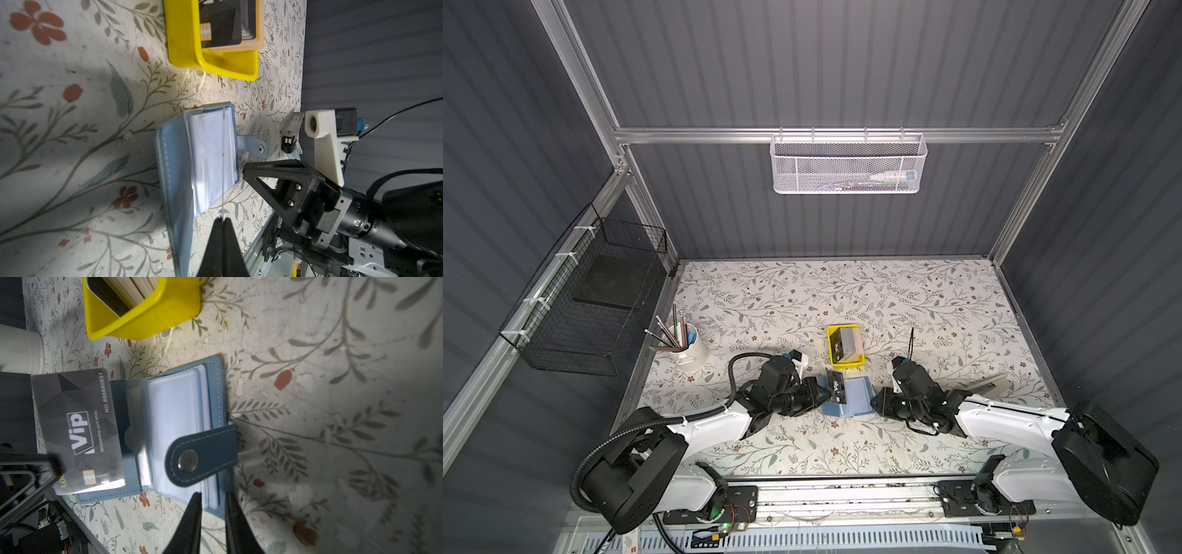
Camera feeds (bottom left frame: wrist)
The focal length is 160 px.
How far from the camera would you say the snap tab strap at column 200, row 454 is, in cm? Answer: 7.4 centimetres
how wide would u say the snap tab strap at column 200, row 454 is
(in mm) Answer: 21 millimetres
